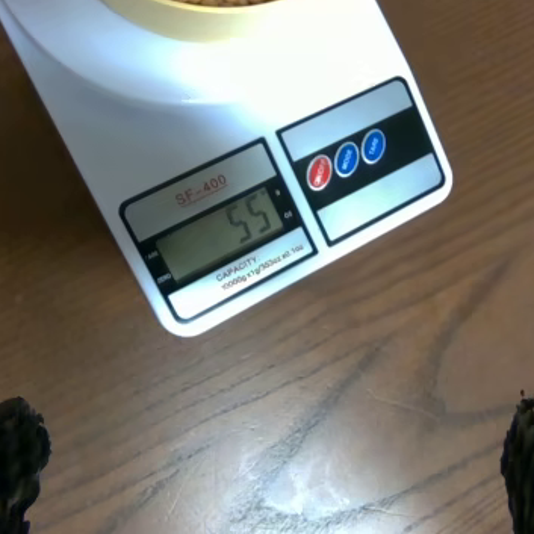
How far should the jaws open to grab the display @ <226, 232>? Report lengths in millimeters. 19
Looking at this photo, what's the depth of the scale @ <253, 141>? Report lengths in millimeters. 208
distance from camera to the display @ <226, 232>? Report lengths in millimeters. 206
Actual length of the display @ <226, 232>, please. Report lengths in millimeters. 51
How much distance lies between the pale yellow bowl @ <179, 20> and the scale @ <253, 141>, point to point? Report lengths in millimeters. 63
